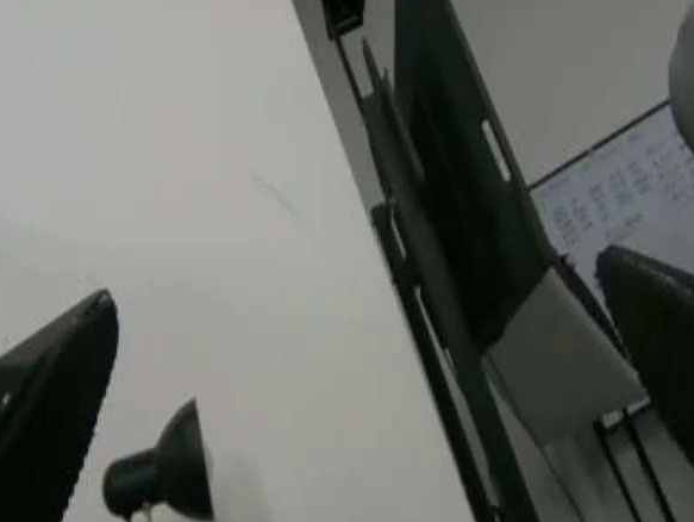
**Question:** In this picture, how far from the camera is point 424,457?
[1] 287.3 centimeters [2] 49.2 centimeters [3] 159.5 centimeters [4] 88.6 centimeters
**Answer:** 4

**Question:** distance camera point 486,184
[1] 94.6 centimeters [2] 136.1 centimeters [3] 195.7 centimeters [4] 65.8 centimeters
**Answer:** 1

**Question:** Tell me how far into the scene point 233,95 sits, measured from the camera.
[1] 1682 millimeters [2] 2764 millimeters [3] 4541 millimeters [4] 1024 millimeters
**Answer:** 4

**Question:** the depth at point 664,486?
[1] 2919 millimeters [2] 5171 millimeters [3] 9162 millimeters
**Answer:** 1

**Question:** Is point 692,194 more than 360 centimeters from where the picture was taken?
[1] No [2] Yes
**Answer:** 1

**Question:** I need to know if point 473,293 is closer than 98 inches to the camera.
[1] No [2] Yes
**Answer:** 2

